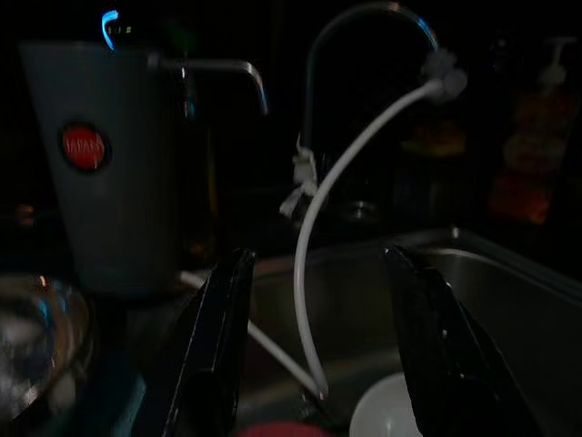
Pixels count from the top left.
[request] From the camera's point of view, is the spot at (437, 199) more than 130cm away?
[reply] No
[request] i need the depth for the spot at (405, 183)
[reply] 61.5cm
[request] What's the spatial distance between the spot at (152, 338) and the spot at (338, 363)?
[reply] 28.0cm
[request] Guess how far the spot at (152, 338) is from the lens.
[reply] 38.3cm
